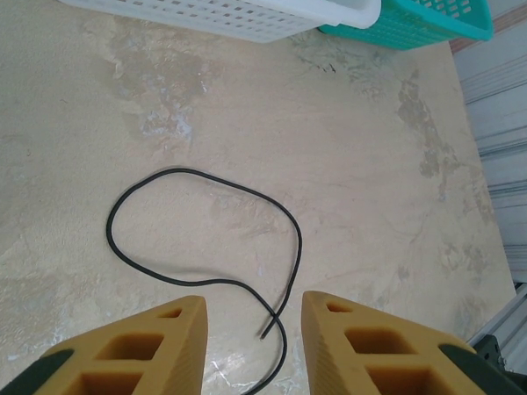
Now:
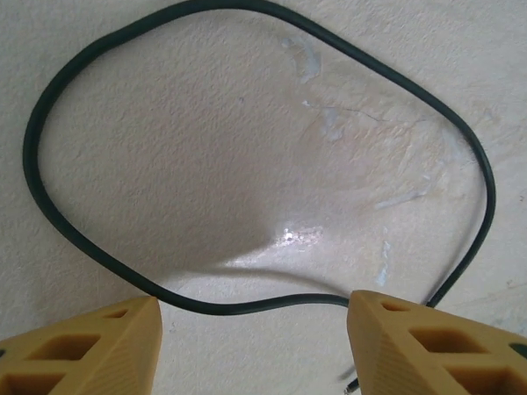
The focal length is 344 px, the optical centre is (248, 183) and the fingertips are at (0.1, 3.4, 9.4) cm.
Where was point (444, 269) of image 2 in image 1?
[290, 268]
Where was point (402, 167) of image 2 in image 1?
[255, 218]
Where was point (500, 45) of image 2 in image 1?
[283, 169]
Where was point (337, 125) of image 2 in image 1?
[225, 202]
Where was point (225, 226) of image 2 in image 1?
[186, 245]
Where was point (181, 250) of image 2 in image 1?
[169, 255]
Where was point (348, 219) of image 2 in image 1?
[237, 242]
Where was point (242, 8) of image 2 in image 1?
[183, 171]
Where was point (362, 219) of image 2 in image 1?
[243, 241]
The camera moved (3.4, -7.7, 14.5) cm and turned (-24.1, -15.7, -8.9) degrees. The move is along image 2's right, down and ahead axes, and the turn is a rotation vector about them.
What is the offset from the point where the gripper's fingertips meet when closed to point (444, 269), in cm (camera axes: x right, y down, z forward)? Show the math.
Match in image 1: (290, 268)
Lens distortion: small
With the camera's turn undone = (290, 268) rotated by (24.1, 15.7, 8.9) degrees = (388, 135)
Parallax in y = 135 - 269 = -134 px
Pixels from centre = 135 - 183 = -48 px
Depth = (focal length · move down - pixels from centre · move ahead) / parallax = (344 · (-7.7) - (-48) · 14.5) / (-134) = (-2648.8 - (-696)) / (-134) = -1952.8 / (-134) = 14.6 cm
Right of the camera = (x - centre x) · depth / focal length = (444 - 248) · 14.6 / 344 = 8.3 cm
Down from the camera = (y - centre y) · depth / focal length = (269 - 183) · 14.6 / 344 = 3.6 cm
From the fingertips = (right, down, depth) - fingertips = (8.3, 3.6, 14.6) - (0.1, 3.4, 9.4) = (8.2, 0.2, 5.2) cm
Between the fingers? no
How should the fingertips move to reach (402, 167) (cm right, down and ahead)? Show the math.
Match in image 1: (255, 218)
Lens distortion: small
With the camera's turn undone = (255, 218) rotated by (24.1, 15.7, 8.9) degrees = (362, 76)
Parallax in y = 76 - 167 = -91 px
Pixels from centre = 76 - 183 = -107 px
Depth = (focal length · move down - pixels from centre · move ahead) / parallax = (344 · (-7.7) - (-107) · 14.5) / (-91) = (-2648.8 - (-1551.5)) / (-91) = -1097.3 / (-91) = 12.1 cm
Right of the camera = (x - centre x) · depth / focal length = (402 - 248) · 12.1 / 344 = 5.4 cm
Down from the camera = (y - centre y) · depth / focal length = (167 - 183) · 12.1 / 344 = -0.6 cm
From the fingertips = (right, down, depth) - fingertips = (5.4, -0.6, 12.1) - (0.1, 3.4, 9.4) = (5.3, -4.0, 2.7) cm
Between the fingers? no
